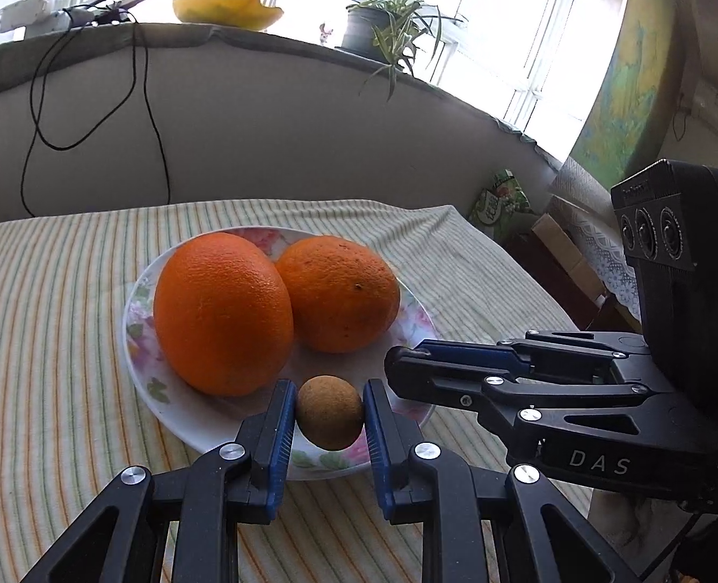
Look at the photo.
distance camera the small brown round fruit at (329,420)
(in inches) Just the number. 4.1
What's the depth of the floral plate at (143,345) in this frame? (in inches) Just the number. 5.0
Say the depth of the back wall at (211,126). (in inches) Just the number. 16.3
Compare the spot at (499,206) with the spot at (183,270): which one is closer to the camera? spot at (183,270)
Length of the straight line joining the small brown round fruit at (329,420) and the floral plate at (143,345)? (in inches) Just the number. 3.7
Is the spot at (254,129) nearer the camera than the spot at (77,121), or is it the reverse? spot at (77,121)
